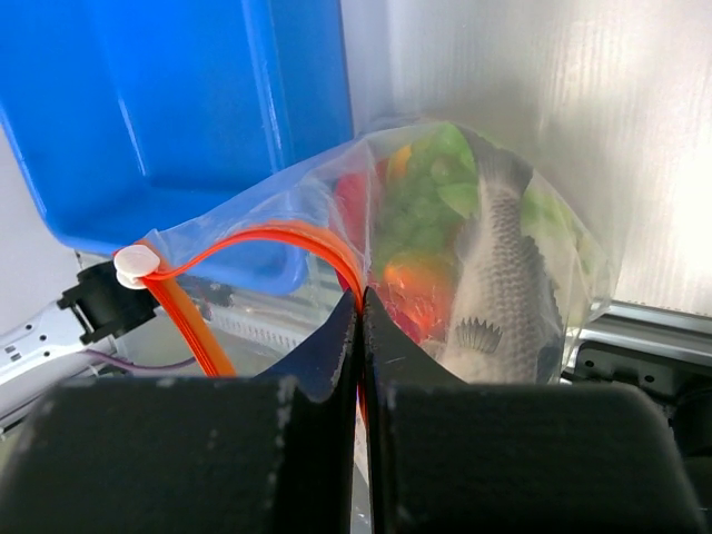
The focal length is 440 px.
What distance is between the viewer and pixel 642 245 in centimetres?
30.9

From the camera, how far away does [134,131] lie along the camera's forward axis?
0.555 metres

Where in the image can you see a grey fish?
[506, 284]

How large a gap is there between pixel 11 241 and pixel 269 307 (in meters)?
0.475

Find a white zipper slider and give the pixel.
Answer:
(136, 263)

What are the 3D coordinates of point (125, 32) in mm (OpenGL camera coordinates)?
(-272, 271, -496)

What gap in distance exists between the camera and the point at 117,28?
500mm

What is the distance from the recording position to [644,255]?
0.310 metres

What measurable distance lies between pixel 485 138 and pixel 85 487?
345 mm

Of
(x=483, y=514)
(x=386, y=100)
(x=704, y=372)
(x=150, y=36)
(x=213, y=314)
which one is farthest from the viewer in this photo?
(x=213, y=314)

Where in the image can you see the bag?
(579, 239)

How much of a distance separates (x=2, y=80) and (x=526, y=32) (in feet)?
1.702

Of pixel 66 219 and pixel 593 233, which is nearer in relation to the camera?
pixel 593 233

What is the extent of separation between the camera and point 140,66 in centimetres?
50.4

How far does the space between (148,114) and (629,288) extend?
0.553m

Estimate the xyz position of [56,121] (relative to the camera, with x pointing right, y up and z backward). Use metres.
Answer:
(-0.351, 0.166, -0.493)

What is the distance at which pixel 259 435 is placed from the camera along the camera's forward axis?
3.8cm

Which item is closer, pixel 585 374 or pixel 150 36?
pixel 585 374

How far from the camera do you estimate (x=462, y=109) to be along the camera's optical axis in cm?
34.0

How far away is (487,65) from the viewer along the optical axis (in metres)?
0.319
